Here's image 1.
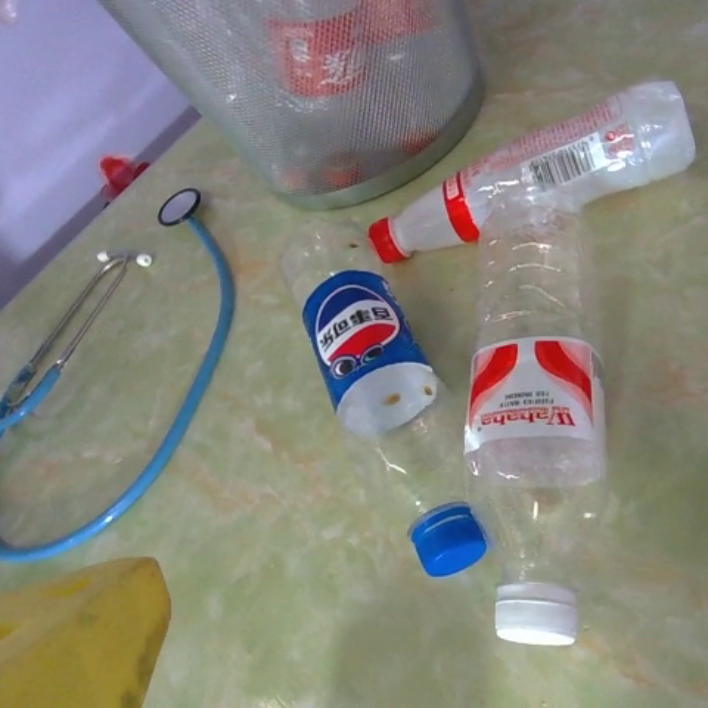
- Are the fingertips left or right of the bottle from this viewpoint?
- Left
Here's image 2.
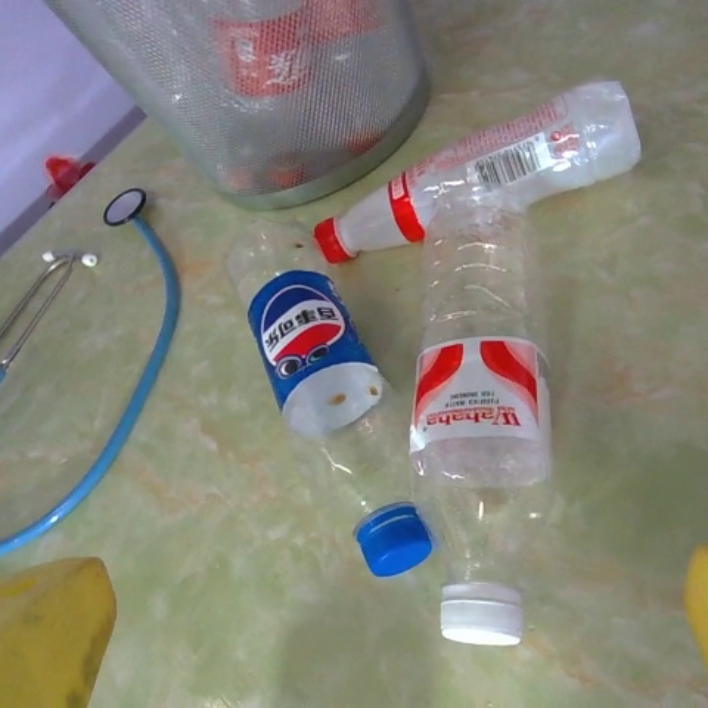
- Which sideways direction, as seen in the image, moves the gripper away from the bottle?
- Left
